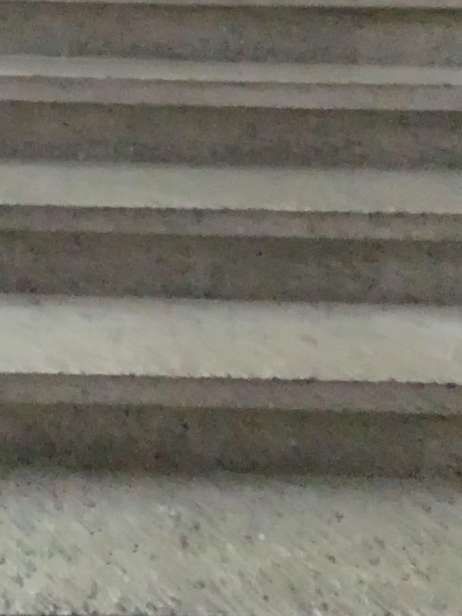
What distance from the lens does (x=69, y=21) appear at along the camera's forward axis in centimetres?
218

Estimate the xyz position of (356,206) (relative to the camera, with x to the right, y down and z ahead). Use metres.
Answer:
(0.20, -0.16, 1.68)

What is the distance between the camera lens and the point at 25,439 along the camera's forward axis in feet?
4.74

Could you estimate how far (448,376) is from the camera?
143cm

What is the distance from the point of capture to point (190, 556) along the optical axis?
126 centimetres

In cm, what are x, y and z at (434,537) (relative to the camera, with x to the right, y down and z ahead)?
(25, 29, 133)

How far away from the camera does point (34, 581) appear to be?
1194 millimetres

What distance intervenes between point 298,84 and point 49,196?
0.54 meters

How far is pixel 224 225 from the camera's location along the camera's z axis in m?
1.65

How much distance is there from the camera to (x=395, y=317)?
63.4 inches

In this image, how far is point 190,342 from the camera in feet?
4.91

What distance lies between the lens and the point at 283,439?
1451mm

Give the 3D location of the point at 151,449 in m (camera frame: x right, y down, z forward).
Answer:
(-0.11, 0.20, 1.45)
